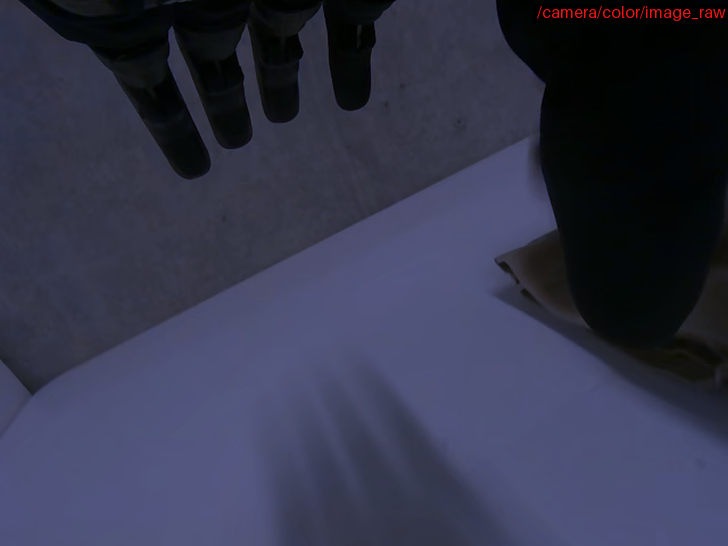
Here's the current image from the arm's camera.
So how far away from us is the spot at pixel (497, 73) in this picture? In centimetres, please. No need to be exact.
76 centimeters
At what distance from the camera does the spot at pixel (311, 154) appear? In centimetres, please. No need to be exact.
69 centimeters
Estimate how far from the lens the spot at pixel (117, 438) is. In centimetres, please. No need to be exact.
45 centimeters
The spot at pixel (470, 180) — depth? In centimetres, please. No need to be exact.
73 centimeters
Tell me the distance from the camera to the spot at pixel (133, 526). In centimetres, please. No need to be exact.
35 centimeters
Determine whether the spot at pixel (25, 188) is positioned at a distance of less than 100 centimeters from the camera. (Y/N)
Y
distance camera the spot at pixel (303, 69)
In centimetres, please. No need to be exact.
66 centimeters
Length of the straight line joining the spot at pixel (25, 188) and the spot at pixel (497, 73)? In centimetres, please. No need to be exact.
74 centimeters
